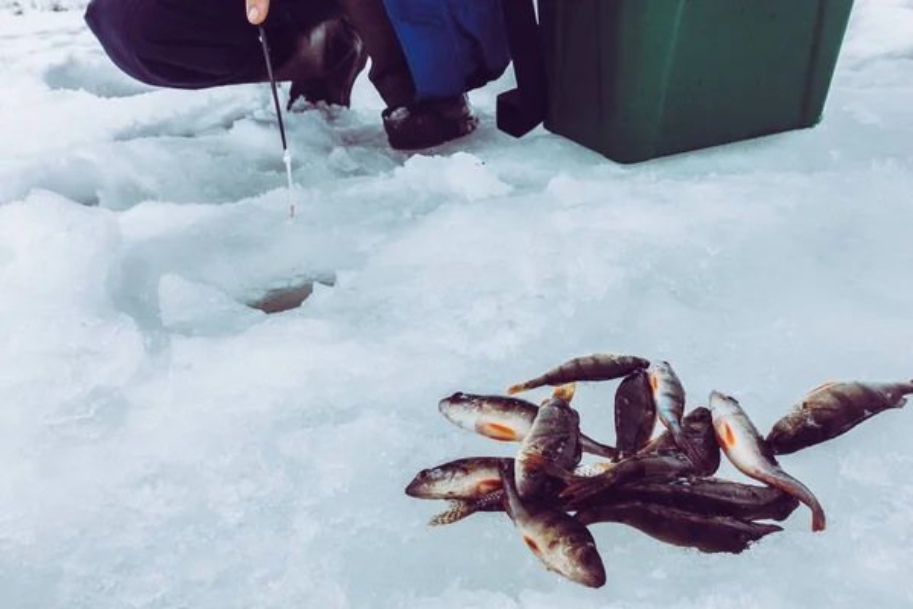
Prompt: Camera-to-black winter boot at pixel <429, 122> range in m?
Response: Its depth is about 2.03 m.

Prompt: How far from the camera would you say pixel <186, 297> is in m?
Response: About 1.39 m from the camera.

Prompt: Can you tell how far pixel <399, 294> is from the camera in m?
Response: About 1.38 m from the camera.

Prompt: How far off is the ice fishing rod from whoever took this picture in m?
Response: Maybe 1.73 m.

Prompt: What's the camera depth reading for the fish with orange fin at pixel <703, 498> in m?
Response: It's roughly 0.92 m from the lens.

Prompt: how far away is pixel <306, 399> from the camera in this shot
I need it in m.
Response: 1.15 m.

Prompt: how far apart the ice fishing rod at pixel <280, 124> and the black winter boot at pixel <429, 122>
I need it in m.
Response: Roughly 0.40 m in a straight line.

